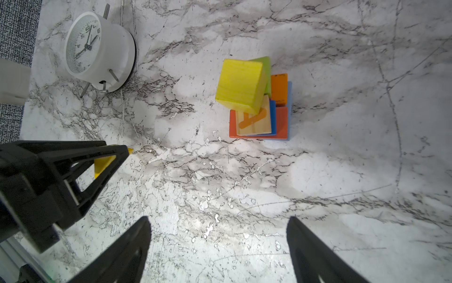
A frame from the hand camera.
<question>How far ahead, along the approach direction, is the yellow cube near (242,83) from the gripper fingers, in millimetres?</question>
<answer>54 millimetres forward.</answer>
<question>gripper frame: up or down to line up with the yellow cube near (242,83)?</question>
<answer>To aim directly at the yellow cube near (242,83), the end effector must shift, in its own frame, up.</answer>
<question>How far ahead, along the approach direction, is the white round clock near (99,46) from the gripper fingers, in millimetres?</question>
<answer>205 millimetres forward.</answer>
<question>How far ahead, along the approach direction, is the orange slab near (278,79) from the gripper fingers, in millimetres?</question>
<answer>104 millimetres forward.</answer>
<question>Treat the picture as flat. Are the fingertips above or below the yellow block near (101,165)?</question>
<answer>In the picture, the fingertips are below the yellow block near (101,165).</answer>
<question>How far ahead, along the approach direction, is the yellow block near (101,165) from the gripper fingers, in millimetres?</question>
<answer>96 millimetres forward.</answer>
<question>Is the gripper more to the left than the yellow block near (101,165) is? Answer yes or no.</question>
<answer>No</answer>
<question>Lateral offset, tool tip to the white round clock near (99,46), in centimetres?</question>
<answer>Maybe 17.4 centimetres left.</answer>
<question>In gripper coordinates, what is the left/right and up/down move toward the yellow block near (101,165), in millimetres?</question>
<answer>The gripper should go 141 millimetres left and 28 millimetres down.</answer>
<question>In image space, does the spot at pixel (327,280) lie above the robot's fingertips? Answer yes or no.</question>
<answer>No.</answer>
